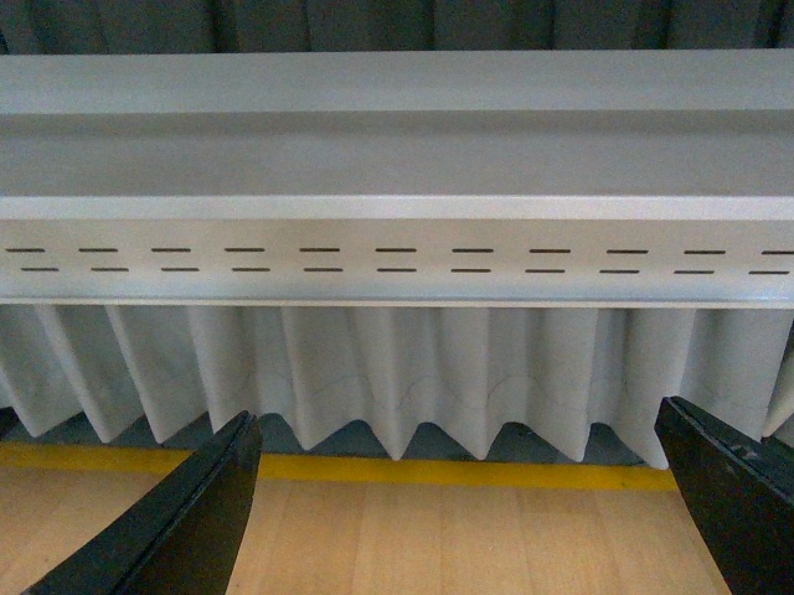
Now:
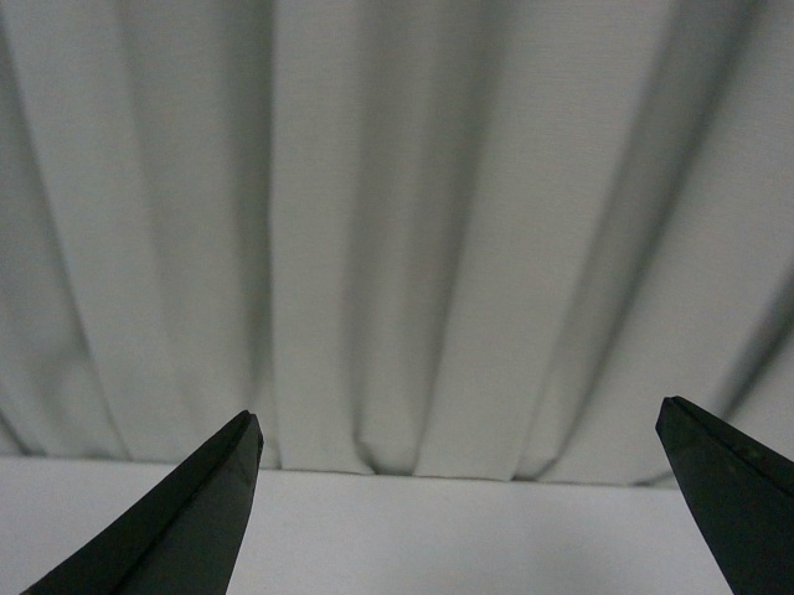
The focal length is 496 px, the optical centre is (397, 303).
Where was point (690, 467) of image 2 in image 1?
on the gripper
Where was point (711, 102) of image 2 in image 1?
out of view
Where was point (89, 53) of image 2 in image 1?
out of view
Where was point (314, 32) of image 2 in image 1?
out of view
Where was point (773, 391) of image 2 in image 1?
out of view
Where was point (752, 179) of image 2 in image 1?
out of view
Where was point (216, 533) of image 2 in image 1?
on the gripper
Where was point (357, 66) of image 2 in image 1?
out of view
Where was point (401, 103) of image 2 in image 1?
out of view
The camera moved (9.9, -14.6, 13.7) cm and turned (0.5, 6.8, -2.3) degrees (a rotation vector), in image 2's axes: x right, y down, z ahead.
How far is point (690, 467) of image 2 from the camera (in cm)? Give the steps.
Match in image 1: it moves with the camera, so can't triangulate
Estimated depth ~ 9.0 cm
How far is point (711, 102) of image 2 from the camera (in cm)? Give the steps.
Match in image 1: out of view, so can't triangulate
Estimated depth ~ 28.0 cm
